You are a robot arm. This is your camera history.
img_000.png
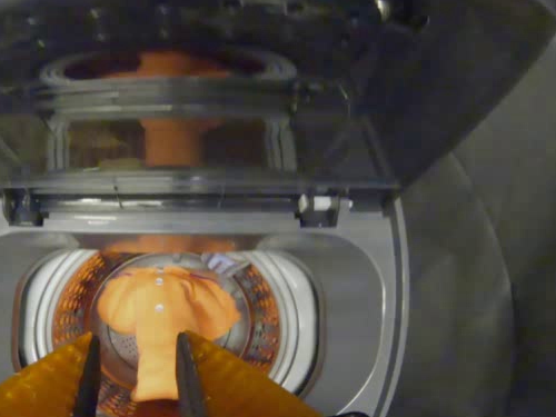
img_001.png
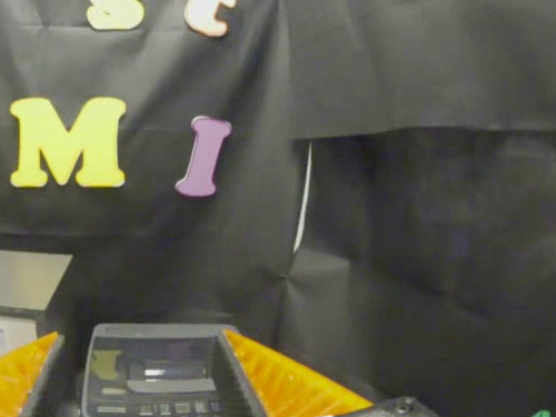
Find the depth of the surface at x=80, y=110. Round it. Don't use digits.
thirty-four inches

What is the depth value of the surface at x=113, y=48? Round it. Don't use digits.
thirty-five inches

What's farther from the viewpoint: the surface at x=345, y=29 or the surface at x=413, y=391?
the surface at x=345, y=29

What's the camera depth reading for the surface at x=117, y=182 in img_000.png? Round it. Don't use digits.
eight inches

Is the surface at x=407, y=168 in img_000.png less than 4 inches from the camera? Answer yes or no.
no

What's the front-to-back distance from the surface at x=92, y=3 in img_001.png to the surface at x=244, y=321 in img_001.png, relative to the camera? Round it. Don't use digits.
sixteen inches

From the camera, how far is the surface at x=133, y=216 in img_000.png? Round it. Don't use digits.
nine inches

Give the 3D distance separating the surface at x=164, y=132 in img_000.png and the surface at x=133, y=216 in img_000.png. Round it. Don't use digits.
four inches

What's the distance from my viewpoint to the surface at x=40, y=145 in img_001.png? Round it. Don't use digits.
thirty-three inches

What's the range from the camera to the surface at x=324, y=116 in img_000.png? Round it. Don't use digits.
seven inches

